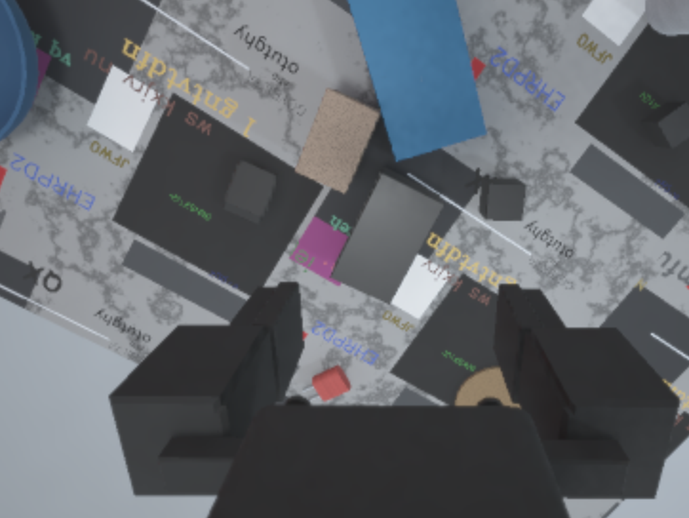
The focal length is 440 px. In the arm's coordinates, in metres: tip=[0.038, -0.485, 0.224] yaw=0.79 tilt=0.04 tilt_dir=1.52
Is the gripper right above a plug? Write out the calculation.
Plug: at (330, 383)
Going straight down, the gripper lands at: (395, 187)
Offset right in the picture ≈ -0.066 m
Offset up in the picture ≈ -0.205 m
Picture right, in the arm's axes = (cos(yaw), sin(yaw)) = (cos(0.79), sin(0.79)) = (0.704, 0.710)
Picture up, in the arm's axes = (-sin(yaw), cos(yaw)) = (-0.710, 0.704)
Move = offset right · picture right + offset up · picture up = -0.066 · (0.704, 0.710) + (-0.205) · (-0.710, 0.704) = (0.099, -0.191) m
Target = tip + move = (0.038, -0.485) + (0.099, -0.191) = (0.137, -0.676) m
Distance to move = √(0.099² + (-0.191)²) = 0.215 m
Lined up (within 0.02 m)? 0.215 ≥ 0.02, so no
